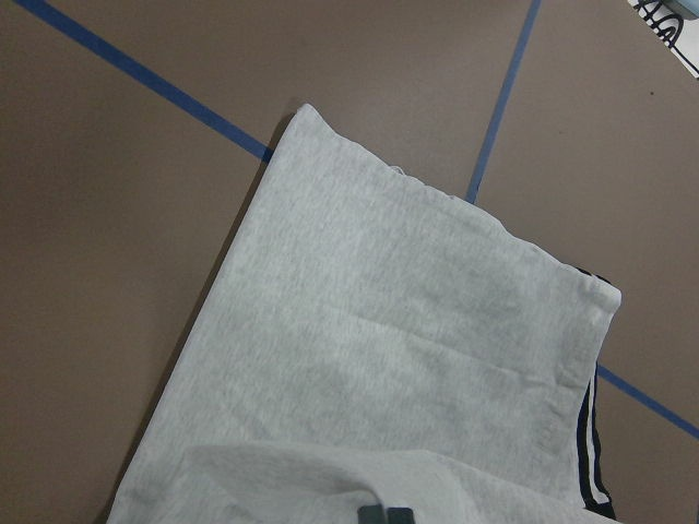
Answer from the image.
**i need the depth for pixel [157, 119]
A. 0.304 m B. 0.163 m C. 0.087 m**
A

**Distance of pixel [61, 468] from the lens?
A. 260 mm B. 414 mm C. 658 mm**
A

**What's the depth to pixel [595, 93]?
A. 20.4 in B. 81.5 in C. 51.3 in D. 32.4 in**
A

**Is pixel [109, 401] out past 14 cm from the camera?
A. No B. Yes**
B

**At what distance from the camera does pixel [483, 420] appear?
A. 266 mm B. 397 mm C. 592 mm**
B

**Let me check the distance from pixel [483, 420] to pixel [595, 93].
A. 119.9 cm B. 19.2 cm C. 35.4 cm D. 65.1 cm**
C

